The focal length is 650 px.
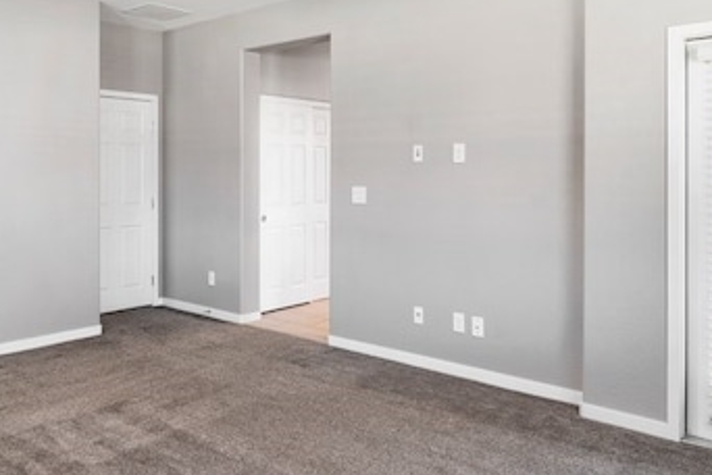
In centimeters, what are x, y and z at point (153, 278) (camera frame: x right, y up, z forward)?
(-197, -38, 622)

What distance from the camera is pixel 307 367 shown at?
4.50m

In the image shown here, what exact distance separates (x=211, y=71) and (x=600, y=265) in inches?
144

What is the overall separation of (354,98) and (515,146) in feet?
4.24

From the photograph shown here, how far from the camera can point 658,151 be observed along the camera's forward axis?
340 cm

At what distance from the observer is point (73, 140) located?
4886 mm

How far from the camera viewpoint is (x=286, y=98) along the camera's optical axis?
5969 millimetres

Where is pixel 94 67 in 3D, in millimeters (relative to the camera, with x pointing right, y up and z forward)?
(-2105, 1363, 4958)

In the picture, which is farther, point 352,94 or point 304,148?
point 304,148

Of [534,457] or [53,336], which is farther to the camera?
[53,336]

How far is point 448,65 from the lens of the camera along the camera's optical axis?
4266 millimetres

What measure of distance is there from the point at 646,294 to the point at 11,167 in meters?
4.19

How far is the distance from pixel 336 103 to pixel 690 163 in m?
2.43

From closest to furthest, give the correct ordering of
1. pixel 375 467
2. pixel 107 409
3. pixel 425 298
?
pixel 375 467
pixel 107 409
pixel 425 298

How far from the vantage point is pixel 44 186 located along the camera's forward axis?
4745 mm

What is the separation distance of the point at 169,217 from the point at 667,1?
4.51 m

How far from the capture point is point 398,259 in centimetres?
465

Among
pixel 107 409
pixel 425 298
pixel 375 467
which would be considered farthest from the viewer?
pixel 425 298

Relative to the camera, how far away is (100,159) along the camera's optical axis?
5.53 meters

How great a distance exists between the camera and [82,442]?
3207 mm

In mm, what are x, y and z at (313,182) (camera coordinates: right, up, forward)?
(-436, 559, 6402)

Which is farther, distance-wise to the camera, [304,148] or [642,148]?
[304,148]

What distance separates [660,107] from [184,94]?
4.08m
